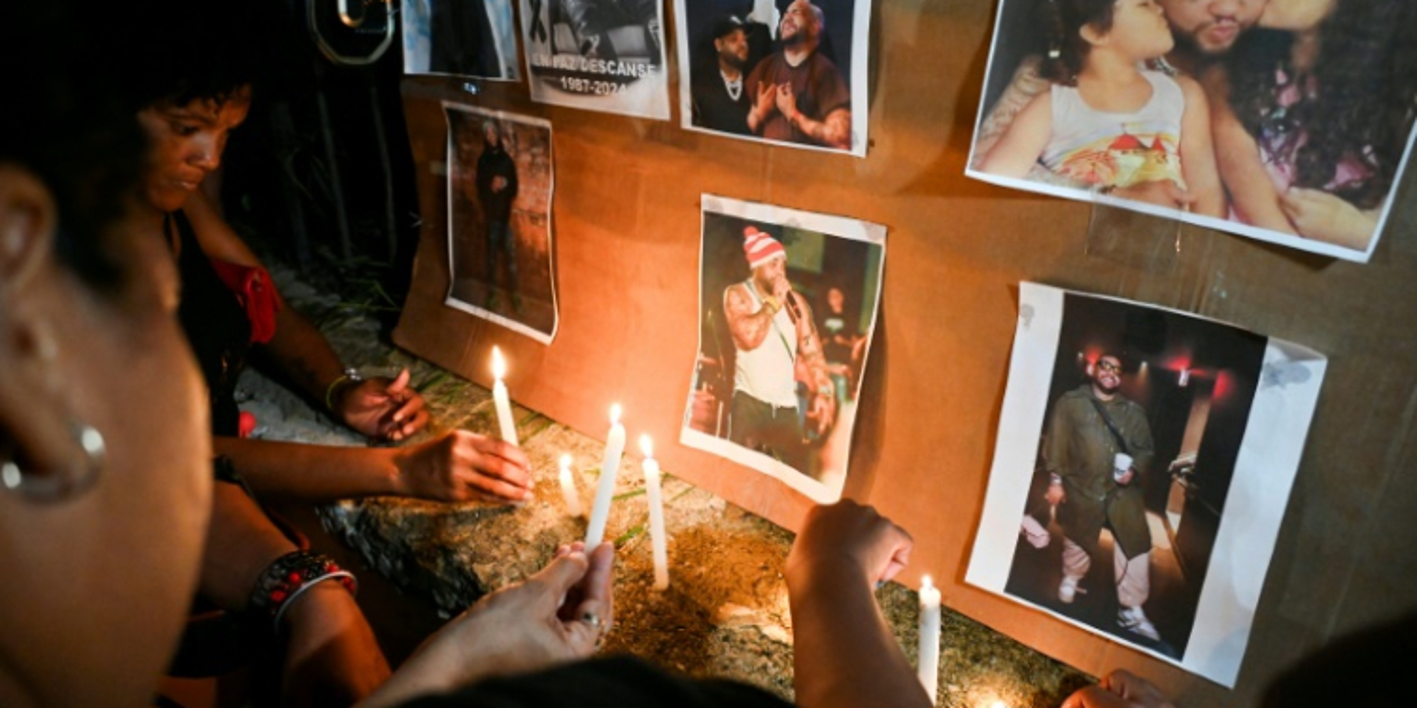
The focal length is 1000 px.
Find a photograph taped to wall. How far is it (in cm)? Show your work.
Location: (1143, 472)
Opposite edges: (1143, 306), (1143, 650)
Apparent size = 650 − 306 = 344 px
Physical size ≈ 23.2 cm
Distance from the camera = focal length × physical size / apparent size = 1000 × 23.2 / 344 = 67.4 cm
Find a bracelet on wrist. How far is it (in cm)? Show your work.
Location: (293, 582)
Opposite edges: (246, 603), (337, 565)
Apparent size = √((337 − 246)² + (603 − 565)²) = 99 px
Physical size ≈ 7.9 cm
Distance from the camera = focal length × physical size / apparent size = 1000 × 7.9 / 99 = 79.8 cm
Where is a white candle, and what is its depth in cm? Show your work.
Location: (656, 514)
Opposite edges: (647, 435), (664, 588)
Apparent size = √((664 − 647)² + (588 − 435)²) = 154 px
Physical size ≈ 12.3 cm
Distance from the camera = focal length × physical size / apparent size = 1000 × 12.3 / 154 = 79.9 cm
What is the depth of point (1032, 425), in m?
0.711
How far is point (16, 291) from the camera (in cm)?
34.8
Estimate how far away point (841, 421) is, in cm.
81.3
